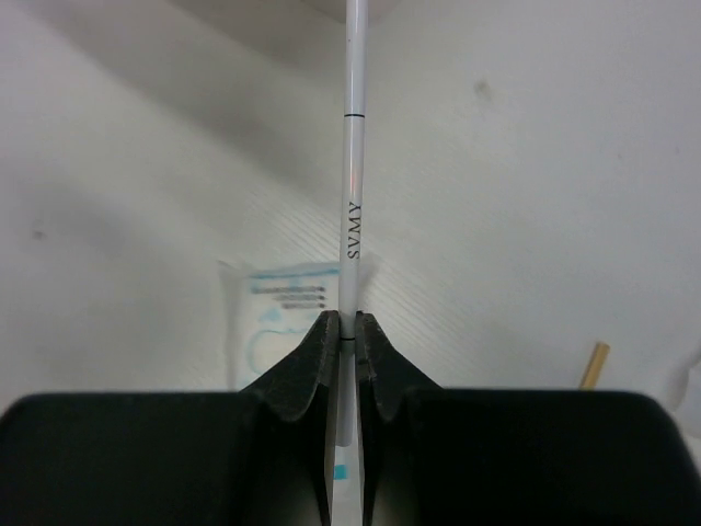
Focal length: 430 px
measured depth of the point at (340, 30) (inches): 13.6
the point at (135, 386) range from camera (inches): 11.5
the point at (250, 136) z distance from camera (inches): 13.0
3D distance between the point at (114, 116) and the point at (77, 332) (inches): 6.8
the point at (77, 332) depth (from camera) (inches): 12.0
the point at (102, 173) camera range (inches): 13.2
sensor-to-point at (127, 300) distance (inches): 12.1
